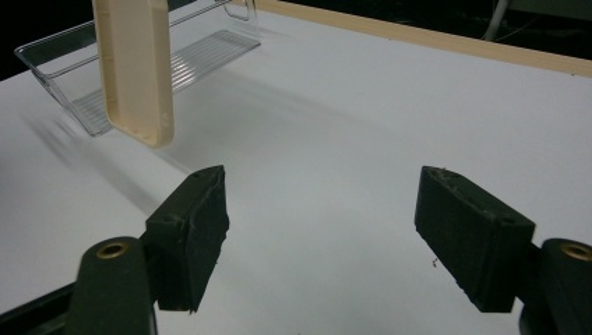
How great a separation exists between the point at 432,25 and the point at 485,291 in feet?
6.356

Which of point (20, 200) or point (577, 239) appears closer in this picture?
point (577, 239)

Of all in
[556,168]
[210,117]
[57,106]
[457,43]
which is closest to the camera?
[556,168]

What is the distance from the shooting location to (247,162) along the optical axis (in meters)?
0.271

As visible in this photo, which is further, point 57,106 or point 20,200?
point 57,106

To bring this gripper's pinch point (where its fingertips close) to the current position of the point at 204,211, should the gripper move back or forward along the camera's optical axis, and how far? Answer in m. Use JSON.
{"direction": "back", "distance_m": 0.034}

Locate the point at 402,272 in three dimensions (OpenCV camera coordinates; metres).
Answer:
(0.067, 0.067, 0.190)

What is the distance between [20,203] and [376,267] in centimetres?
30.1

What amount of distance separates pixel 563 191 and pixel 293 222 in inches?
7.74

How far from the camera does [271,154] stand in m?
0.274

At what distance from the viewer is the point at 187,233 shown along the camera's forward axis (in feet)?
0.224

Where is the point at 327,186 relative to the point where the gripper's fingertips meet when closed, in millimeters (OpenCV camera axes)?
(17, 9, 131)

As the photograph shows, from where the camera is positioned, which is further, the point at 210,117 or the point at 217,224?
the point at 210,117

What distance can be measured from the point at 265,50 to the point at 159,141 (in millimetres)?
265

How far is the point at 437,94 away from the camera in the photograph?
1.020 feet

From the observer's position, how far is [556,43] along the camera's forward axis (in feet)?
4.955

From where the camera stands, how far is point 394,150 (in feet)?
0.863

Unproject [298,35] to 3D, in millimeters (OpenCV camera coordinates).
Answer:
(4, -191, 441)

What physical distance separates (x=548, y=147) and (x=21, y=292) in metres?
0.409

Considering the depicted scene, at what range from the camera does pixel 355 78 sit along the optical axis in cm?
34.7

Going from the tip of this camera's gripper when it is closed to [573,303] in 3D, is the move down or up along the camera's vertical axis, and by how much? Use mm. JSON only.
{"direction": "down", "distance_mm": 16}

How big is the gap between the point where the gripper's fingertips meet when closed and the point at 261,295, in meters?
0.110

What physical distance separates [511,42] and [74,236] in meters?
1.899

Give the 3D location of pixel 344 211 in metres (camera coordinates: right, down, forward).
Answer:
(0.036, 0.033, 0.226)

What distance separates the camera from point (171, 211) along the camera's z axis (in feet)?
0.233

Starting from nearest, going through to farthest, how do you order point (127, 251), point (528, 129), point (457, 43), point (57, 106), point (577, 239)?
1. point (127, 251)
2. point (577, 239)
3. point (528, 129)
4. point (57, 106)
5. point (457, 43)

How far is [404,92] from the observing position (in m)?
0.319
